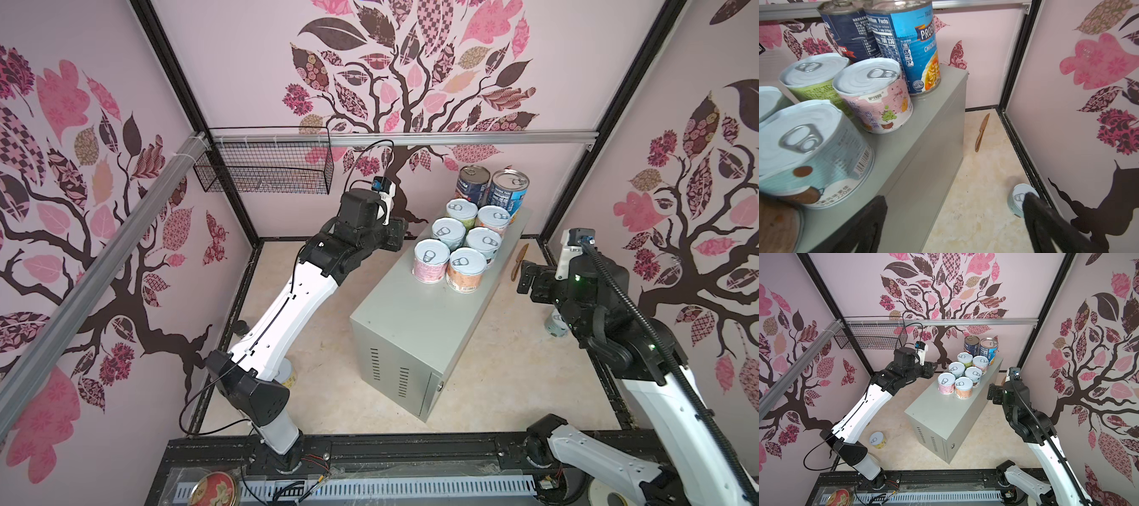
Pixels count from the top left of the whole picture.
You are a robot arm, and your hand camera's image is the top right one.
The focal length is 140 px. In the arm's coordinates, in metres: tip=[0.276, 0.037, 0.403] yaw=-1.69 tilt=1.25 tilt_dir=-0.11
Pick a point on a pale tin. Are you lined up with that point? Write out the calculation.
Pale tin: at (1015, 203)
Spot straight below the gripper: (958, 252)
Offset right in the image ≈ 0.162 m
Offset up in the image ≈ 0.090 m
Image right, in the arm's axes = (cos(yaw), sin(yaw)) = (cos(-1.69), sin(-1.69)) = (-0.119, -0.993)
Image up, in the arm's axes = (-sin(yaw), cos(yaw)) = (0.993, -0.119)
Move = offset right × image right + offset up × image up = 0.162 × (-0.119, -0.993) + 0.090 × (0.993, -0.119) = (0.070, -0.172) m
Target = tip + move = (0.276, 0.037) + (0.070, -0.172) = (0.346, -0.135) m
Distance to move = √(0.070² + (-0.172)²) = 0.186 m
Lined up (within 0.02 m)? 0.186 ≥ 0.02, so no
